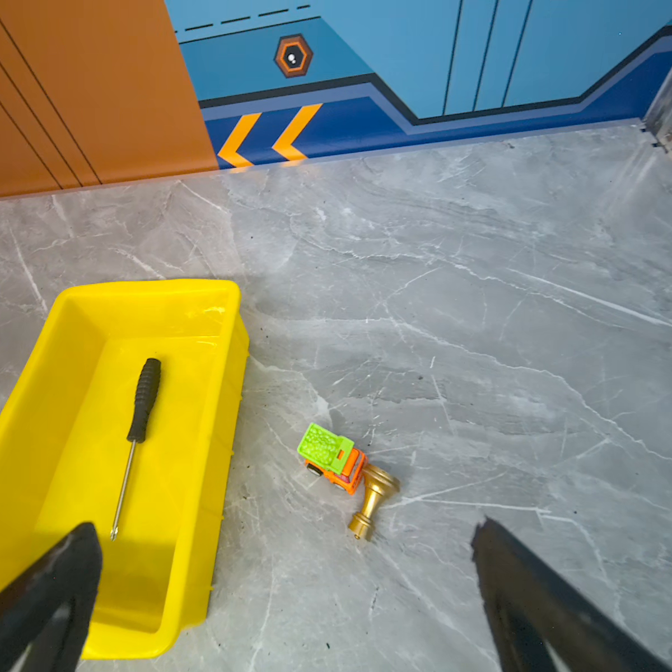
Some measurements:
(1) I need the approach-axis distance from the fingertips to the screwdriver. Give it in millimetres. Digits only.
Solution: 231
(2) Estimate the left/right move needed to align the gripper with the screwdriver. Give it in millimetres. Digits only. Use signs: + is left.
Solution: +135
